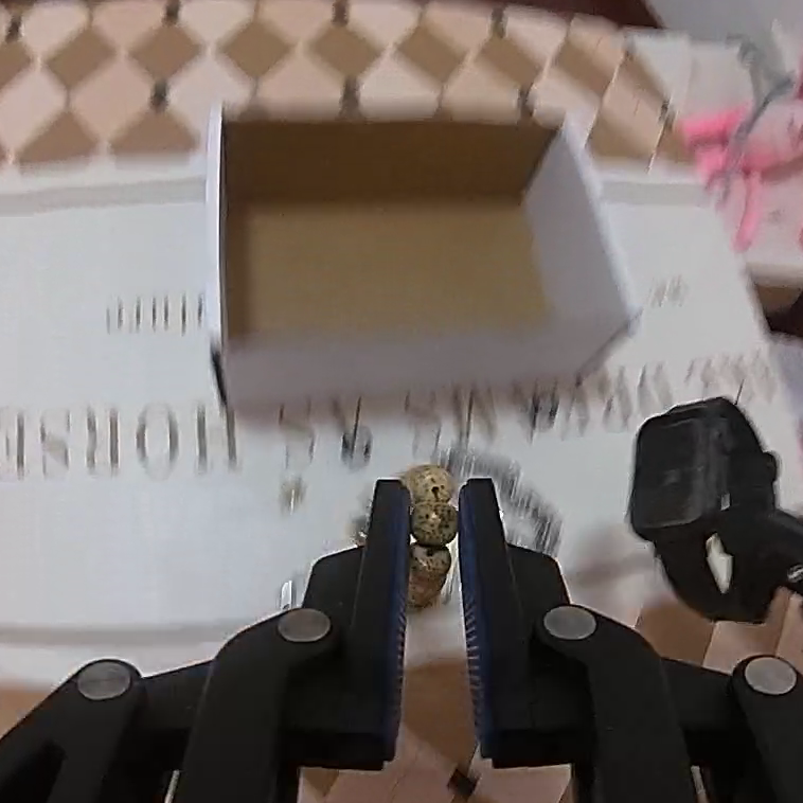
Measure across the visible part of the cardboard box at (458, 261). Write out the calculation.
True span: about 19.9 cm
Edges: (214, 261), (621, 261)
Span in the image = 621 - 214 = 407 px
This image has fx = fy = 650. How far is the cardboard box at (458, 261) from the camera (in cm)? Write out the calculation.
Distance from the camera = focal length * true span / span in the image = 650 * 19.9 / 407 = 31.8 cm
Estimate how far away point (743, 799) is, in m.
0.049
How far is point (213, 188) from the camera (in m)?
0.255
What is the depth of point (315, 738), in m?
0.062
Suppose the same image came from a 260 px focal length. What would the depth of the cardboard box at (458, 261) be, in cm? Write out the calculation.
Distance from the camera = focal length * true span / span in the image = 260 * 19.9 / 407 = 12.7 cm
